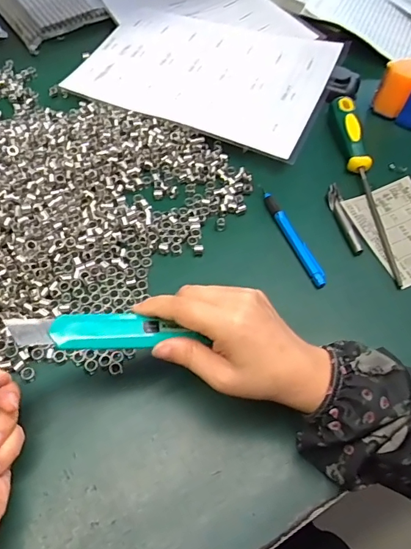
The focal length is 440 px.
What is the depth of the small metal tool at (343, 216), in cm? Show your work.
Edges: (328, 186), (358, 255)
Real span across the line of sight ≈ 7.7 cm
Apparent span = √((358 − 328)² + (255 − 186)²) = 75 px
Depth = focal length × real span ÷ apparent span = 440 × 7.7 ÷ 75 = 45.2 cm
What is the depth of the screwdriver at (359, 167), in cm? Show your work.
Edges: (338, 97), (399, 288)
Real span across the line of sight ≈ 21.1 cm
Apparent span = √((399 − 338)² + (288 − 97)²) = 201 px
Depth = focal length × real span ÷ apparent span = 440 × 21.1 ÷ 201 = 46.2 cm
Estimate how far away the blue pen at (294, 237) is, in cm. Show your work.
Edges: (265, 192), (324, 286)
Real span across the line of sight ≈ 10.9 cm
Apparent span = √((324 − 265)² + (286 − 192)²) = 111 px
Depth = focal length × real span ÷ apparent span = 440 × 10.9 ÷ 111 = 43.2 cm
